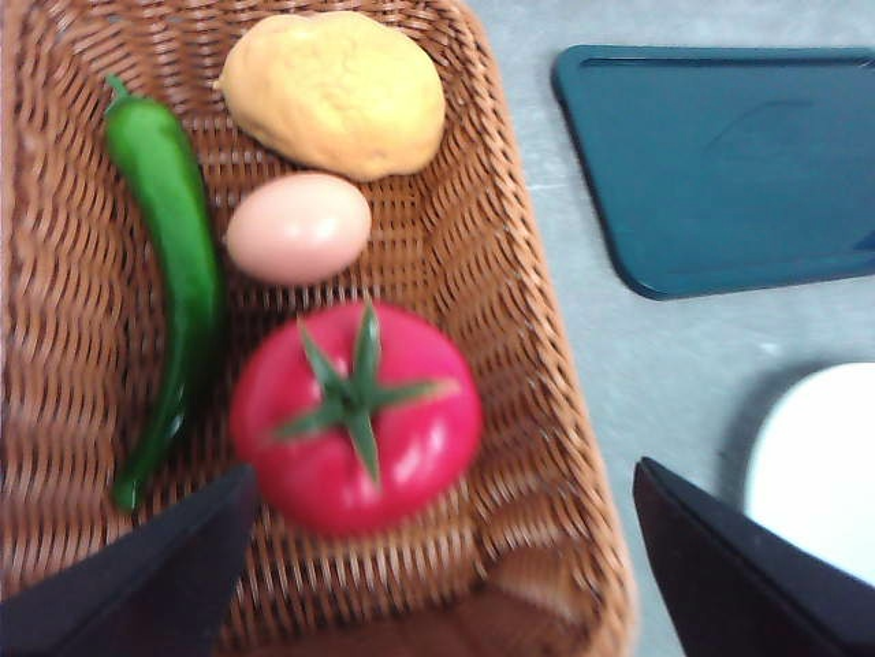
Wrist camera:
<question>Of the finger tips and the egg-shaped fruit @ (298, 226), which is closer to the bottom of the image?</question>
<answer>The finger tips.</answer>
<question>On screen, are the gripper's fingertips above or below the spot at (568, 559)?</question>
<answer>Above.</answer>
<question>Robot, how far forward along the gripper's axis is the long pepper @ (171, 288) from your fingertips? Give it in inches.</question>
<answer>5.0 inches.</answer>
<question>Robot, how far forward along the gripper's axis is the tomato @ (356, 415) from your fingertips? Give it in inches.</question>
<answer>2.6 inches.</answer>
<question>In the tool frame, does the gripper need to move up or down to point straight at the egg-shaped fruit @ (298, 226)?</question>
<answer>Up.</answer>
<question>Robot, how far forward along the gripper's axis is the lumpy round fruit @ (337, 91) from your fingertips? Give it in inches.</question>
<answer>6.5 inches.</answer>
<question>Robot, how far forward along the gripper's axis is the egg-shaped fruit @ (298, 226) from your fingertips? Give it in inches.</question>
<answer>5.6 inches.</answer>
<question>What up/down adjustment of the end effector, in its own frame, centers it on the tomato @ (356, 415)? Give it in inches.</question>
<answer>Down: 0.8 inches.</answer>
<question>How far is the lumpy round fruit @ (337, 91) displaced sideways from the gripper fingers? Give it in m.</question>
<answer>Left: 0.046 metres.</answer>
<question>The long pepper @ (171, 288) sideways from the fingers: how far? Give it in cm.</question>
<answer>Left: 10.8 centimetres.</answer>
